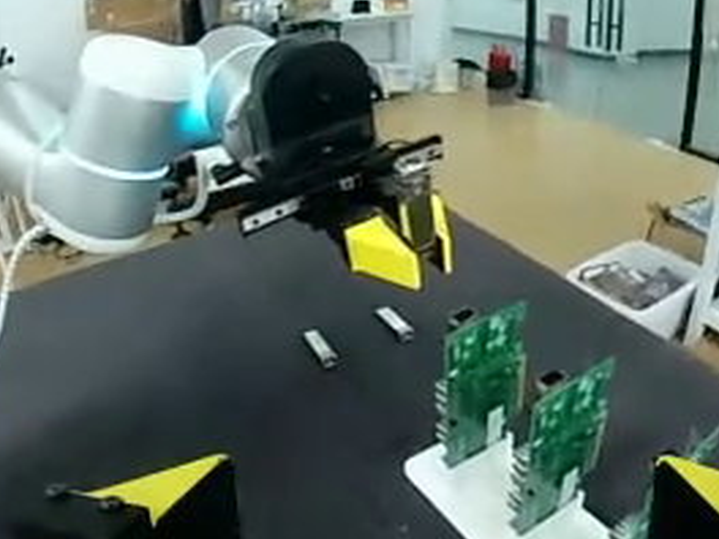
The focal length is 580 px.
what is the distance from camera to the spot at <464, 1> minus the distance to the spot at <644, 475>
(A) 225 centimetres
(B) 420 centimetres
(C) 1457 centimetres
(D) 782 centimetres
(B) 420 centimetres
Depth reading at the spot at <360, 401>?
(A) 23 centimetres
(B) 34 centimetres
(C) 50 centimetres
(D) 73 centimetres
(C) 50 centimetres
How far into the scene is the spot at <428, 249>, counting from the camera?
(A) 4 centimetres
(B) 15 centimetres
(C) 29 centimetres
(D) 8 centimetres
(C) 29 centimetres
